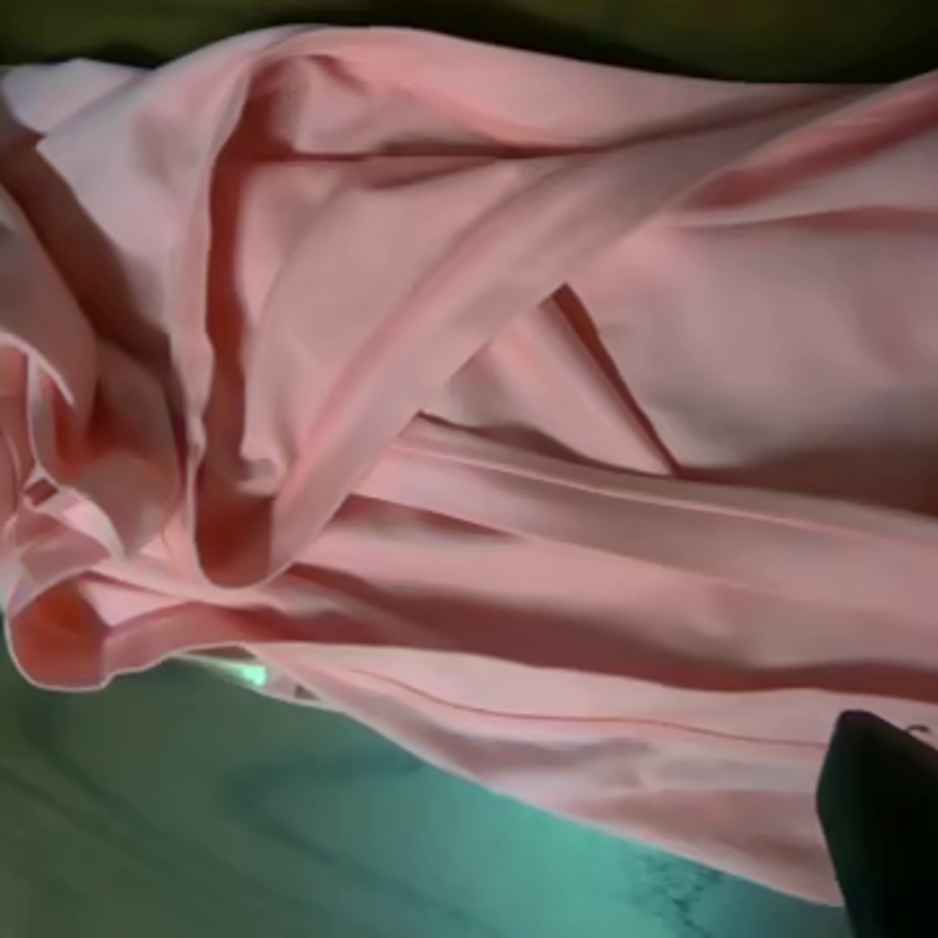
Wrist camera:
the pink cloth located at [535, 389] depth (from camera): 19.9 centimetres
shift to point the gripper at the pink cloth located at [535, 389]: 3.0 centimetres to the right, 0.5 centimetres up
